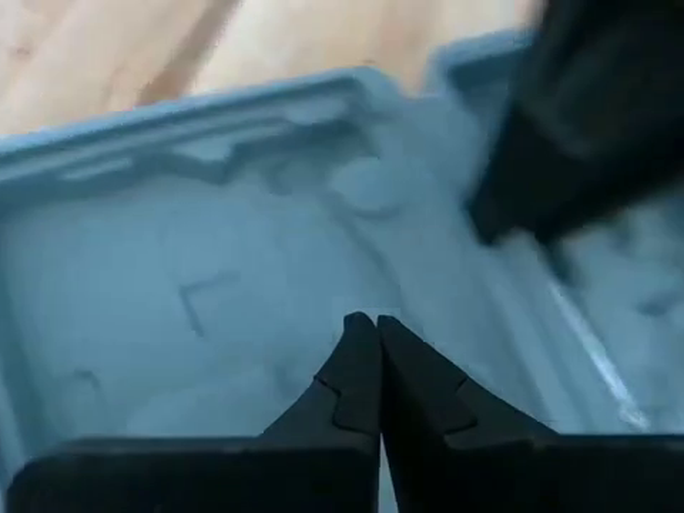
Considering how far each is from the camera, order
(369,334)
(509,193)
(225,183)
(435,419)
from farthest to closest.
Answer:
1. (225,183)
2. (509,193)
3. (369,334)
4. (435,419)

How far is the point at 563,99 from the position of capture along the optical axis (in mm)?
106

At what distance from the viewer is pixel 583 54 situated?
102 mm

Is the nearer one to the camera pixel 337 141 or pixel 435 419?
pixel 435 419

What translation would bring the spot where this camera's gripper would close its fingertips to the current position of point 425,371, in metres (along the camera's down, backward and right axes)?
(-0.001, 0.033, 0.005)

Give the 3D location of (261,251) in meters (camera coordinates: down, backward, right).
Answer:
(-0.001, -0.139, -0.024)

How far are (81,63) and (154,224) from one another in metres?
0.05

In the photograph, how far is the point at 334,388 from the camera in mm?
70

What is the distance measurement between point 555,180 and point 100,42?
5.41 inches

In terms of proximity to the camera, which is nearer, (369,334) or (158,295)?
(369,334)

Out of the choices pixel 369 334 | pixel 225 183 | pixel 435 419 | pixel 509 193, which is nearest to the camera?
pixel 435 419

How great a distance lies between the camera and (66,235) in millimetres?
128

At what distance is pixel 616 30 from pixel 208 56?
0.374 ft

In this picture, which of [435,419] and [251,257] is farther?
[251,257]

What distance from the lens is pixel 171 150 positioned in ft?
0.43

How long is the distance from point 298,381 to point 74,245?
0.07m

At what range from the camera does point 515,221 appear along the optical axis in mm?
126

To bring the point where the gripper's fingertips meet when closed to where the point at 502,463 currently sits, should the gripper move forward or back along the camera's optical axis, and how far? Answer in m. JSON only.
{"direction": "back", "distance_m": 0.065}

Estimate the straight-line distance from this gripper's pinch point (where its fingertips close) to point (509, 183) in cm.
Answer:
5.3

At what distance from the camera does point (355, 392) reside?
0.224 feet

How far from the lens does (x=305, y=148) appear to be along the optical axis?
148 mm

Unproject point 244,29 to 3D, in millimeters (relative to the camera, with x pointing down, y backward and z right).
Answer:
(-76, -154, -33)

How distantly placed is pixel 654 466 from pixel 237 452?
0.03 metres

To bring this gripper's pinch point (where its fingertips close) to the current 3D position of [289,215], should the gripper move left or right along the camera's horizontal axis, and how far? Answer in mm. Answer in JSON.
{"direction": "left", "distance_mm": 25}

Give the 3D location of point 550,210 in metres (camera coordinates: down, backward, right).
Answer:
(-0.012, -0.124, 0.056)

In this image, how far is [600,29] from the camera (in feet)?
0.33

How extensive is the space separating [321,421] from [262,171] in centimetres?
9.9
